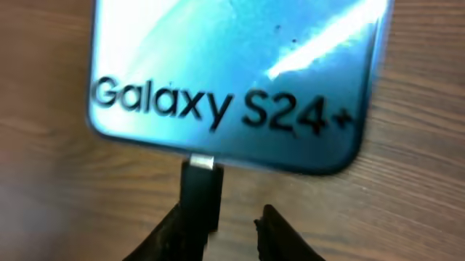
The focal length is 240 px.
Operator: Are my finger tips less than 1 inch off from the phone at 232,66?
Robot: No.
